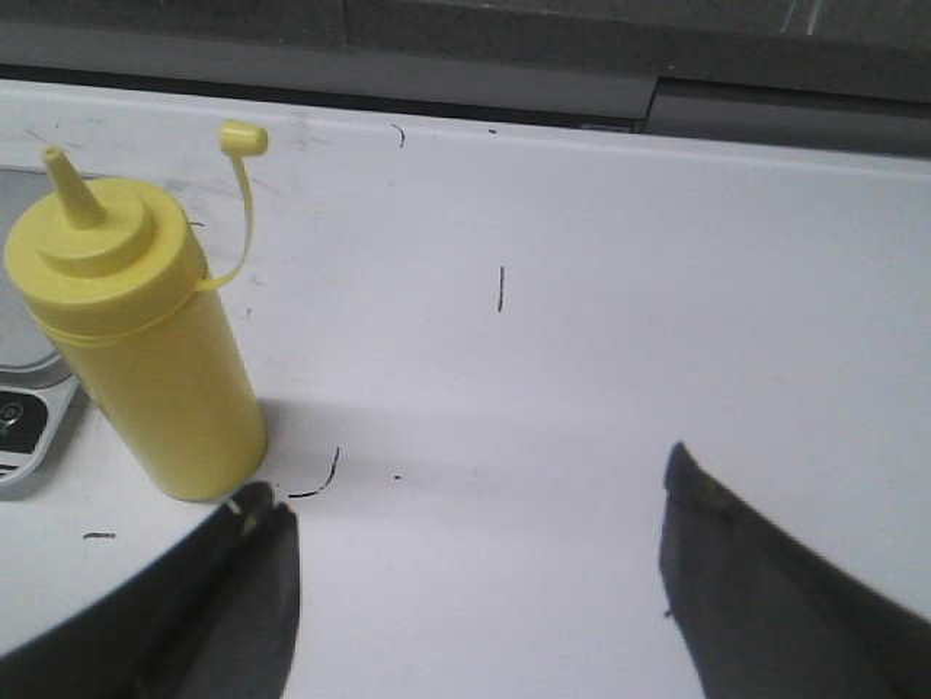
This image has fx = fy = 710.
Relative to the bottle at (108,270), does the gripper go toward or away from it when sliding slightly right in the camera's view?
[A] toward
[B] away from
B
Where should a robot be, left or right of the scale at (37,382), to pull it away from the side edge of the picture it's nearest?
[A] left
[B] right
B
If the hand sits mid-frame, which side of it, left or right, has more room to spare because of the scale at (37,382)?
[A] right
[B] left
A
